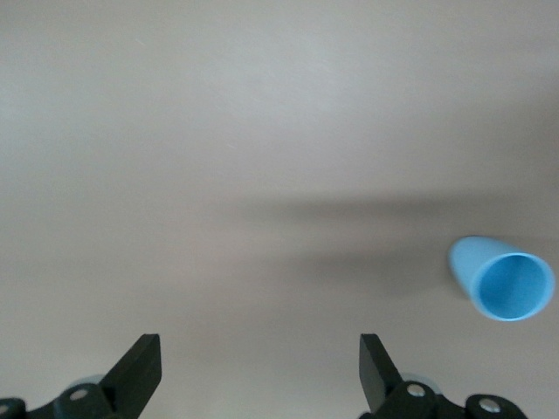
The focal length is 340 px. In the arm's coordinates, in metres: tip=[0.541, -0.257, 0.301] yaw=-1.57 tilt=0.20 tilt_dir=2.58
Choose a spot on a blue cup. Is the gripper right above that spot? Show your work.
Blue cup: at (509, 284)
Going straight down, the gripper lands at: (298, 201)
Gap right in the picture ≈ 0.259 m
Gap up in the picture ≈ -0.089 m
Picture right, in the arm's axes = (cos(yaw), sin(yaw)) = (cos(-1.57), sin(-1.57)) = (0.001, -1.000)
Picture up, in the arm's axes = (-sin(yaw), cos(yaw)) = (1.000, 0.001)
Move = gap right * picture right + gap up * picture up = 0.259 * (0.001, -1.000) + (-0.089) * (1.000, 0.001) = (-0.089, -0.259) m
Target = tip + move = (0.541, -0.257) + (-0.089, -0.259) = (0.452, -0.516) m
Length of the move = sqrt((-0.089)^2 + (-0.259)^2) = 0.274 m
Lined up (within 0.02 m)? 0.274 >= 0.02, so no
